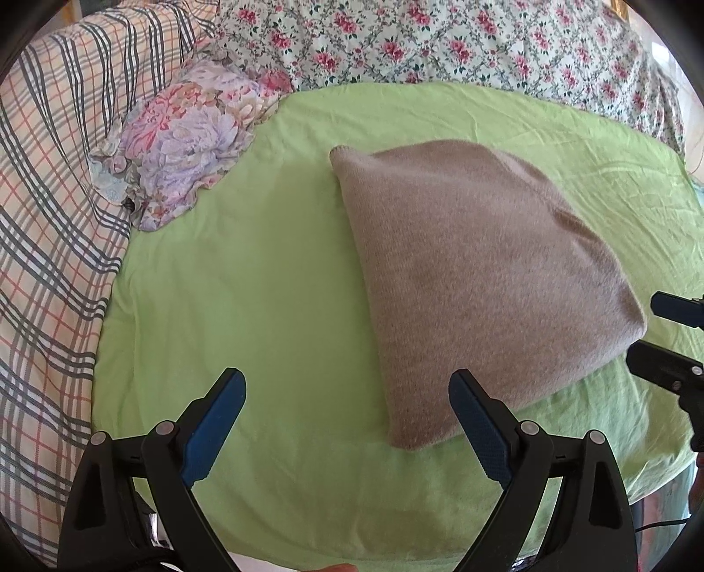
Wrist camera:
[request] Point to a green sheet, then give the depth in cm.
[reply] (247, 286), 23.7 centimeters
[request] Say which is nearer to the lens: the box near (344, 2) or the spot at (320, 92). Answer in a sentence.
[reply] This photo doesn't show any box.
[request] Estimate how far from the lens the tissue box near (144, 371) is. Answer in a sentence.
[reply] I can't spot any tissue box.
